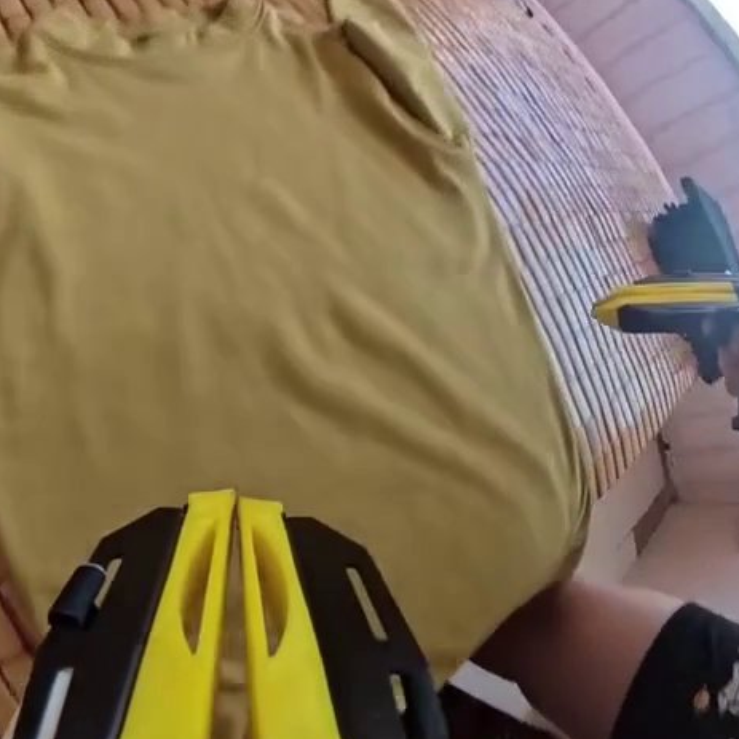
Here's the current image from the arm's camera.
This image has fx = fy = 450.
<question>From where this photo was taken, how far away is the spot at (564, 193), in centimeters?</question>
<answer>55.8cm</answer>
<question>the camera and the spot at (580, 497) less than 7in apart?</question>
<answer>no</answer>
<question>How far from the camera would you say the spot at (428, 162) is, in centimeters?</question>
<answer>40.0cm</answer>
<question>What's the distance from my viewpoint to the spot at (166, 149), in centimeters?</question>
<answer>27.6cm</answer>
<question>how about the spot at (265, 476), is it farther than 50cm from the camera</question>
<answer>no</answer>
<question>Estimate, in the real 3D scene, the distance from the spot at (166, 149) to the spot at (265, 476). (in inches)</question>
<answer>9.1in</answer>
